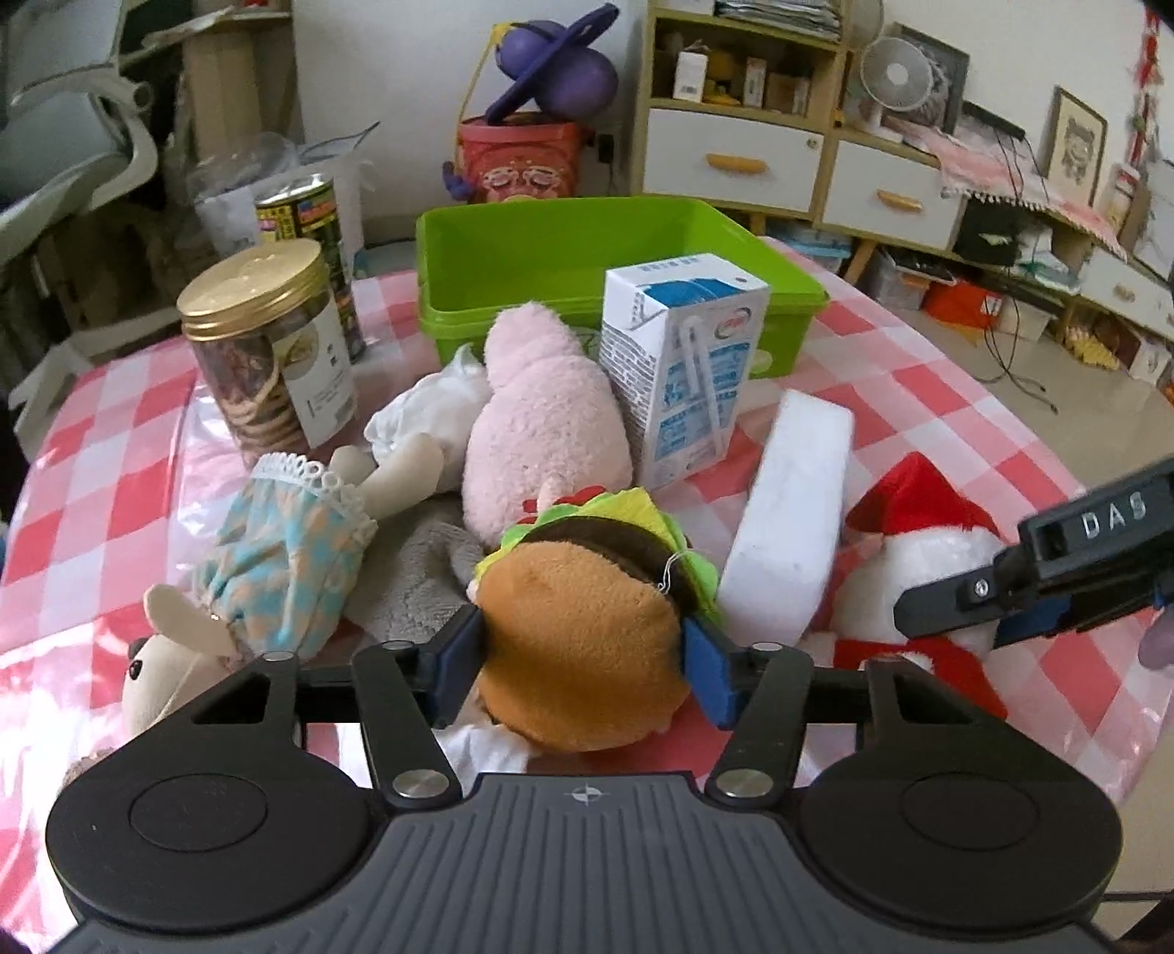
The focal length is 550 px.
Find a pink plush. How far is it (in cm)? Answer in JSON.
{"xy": [548, 435], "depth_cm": 21.2}
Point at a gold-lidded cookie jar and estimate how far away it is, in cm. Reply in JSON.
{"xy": [263, 326], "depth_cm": 21.3}
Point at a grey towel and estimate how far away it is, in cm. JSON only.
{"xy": [422, 558], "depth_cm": 19.7}
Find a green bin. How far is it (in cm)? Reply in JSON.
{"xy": [483, 260], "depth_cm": 42.4}
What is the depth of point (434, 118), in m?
1.035
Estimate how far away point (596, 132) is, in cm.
104.6
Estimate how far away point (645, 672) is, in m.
0.138
